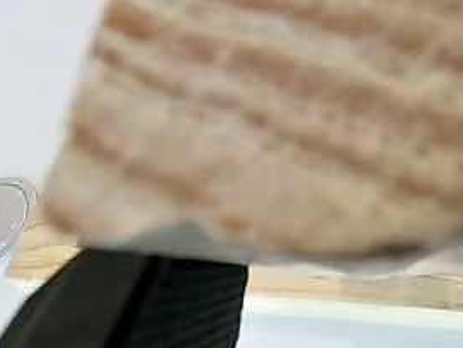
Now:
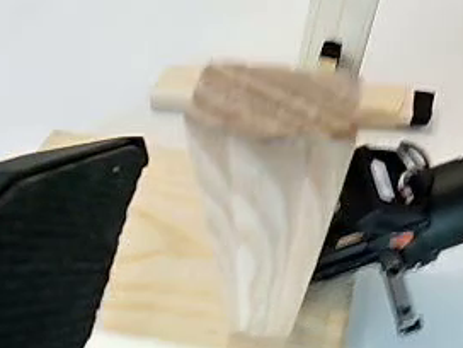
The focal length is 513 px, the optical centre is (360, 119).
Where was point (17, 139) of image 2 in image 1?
hidden
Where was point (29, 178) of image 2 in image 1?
on the gripper
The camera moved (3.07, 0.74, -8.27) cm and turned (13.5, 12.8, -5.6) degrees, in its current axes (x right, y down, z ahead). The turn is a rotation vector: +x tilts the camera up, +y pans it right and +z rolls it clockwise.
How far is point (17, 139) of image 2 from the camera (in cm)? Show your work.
Match in image 1: hidden, so can't triangulate
Depth by eye ≈ 39.9 cm
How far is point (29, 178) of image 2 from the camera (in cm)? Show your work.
Match in image 1: it moves with the camera, so can't triangulate
Depth by eye ≈ 6.7 cm
